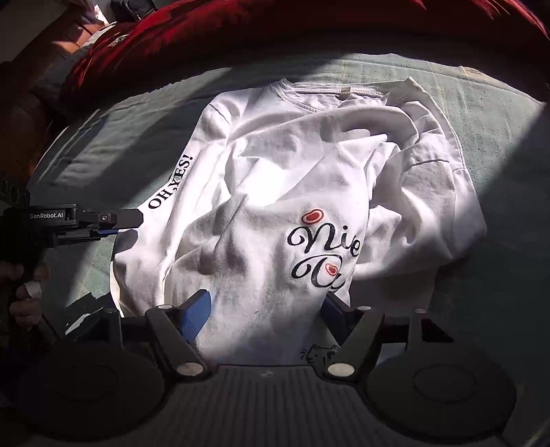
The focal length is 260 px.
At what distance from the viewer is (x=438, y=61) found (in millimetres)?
281

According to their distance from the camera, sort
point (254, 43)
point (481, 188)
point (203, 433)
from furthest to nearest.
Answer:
1. point (254, 43)
2. point (481, 188)
3. point (203, 433)

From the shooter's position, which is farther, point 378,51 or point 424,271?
point 378,51

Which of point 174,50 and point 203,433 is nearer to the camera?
point 203,433

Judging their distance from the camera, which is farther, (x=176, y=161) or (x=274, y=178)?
(x=176, y=161)

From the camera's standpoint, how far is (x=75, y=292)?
35.4cm

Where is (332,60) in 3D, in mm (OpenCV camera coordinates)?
(112, -299, 349)

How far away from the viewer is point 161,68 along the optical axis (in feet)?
1.922

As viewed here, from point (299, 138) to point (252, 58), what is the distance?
29.1cm

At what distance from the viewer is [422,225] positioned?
18.2 cm

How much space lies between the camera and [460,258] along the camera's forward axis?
190 millimetres

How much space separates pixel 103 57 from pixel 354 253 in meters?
1.160

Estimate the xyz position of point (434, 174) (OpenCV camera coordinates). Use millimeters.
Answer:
(151, -57, 191)

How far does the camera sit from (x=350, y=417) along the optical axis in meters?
0.041

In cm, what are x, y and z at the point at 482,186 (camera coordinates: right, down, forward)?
(23.6, -5.6, 20.2)

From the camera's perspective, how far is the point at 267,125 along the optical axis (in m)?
0.333

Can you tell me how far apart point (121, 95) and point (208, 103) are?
0.505 meters

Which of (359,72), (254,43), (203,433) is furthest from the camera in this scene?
(254,43)

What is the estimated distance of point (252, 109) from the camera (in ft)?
1.163

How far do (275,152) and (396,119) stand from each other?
152 millimetres

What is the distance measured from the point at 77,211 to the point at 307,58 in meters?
0.427

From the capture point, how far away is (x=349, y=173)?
17.4cm

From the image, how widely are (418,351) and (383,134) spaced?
26.0 cm
